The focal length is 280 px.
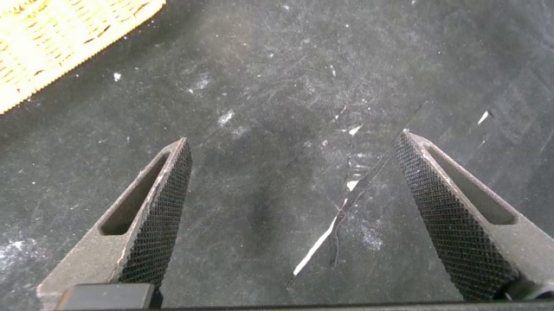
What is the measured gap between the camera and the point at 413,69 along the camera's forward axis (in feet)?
0.87

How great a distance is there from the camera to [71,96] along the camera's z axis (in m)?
0.21

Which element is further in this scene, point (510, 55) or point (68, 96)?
point (510, 55)

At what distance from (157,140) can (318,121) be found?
0.419ft

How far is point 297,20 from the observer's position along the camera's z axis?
0.26 metres

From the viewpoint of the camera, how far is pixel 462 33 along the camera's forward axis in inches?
11.34

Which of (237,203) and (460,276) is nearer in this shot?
(460,276)

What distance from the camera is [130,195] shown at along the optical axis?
0.09 m

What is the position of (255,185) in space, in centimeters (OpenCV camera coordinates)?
(-1.2, 2.3, 21.0)

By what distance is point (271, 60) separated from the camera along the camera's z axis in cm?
24.2

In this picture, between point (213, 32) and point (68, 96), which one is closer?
point (68, 96)

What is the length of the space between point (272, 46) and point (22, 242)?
230 mm

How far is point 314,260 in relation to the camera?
0.664 feet

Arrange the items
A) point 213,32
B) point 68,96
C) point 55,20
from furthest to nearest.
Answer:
point 213,32 → point 68,96 → point 55,20

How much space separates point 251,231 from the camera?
0.20 meters

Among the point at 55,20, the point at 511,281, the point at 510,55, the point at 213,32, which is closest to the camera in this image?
the point at 511,281

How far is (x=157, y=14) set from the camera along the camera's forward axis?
0.24 m

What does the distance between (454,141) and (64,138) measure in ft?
1.04

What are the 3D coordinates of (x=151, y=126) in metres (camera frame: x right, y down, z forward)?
(-0.090, -0.021, 0.210)

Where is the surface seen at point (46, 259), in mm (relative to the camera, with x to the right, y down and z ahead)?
(-143, 67, 175)

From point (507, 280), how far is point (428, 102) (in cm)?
22.5

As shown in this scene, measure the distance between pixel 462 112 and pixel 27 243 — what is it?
358 mm

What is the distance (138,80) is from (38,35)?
63 mm
